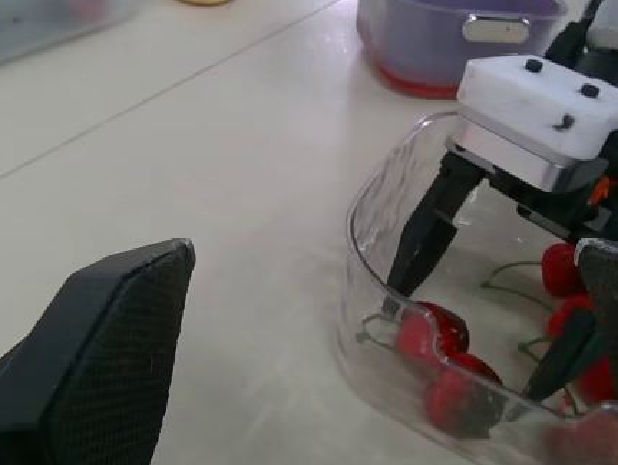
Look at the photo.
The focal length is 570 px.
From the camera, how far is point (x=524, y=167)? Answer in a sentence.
Measured from the camera, point (x=524, y=167) is 6.9 in away.
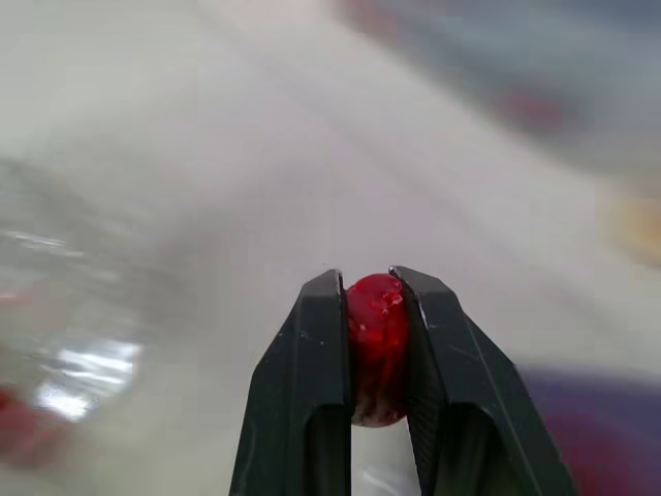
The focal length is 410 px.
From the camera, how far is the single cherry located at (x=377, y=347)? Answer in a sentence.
Measured from the camera, the single cherry located at (x=377, y=347) is 2.8 in away.
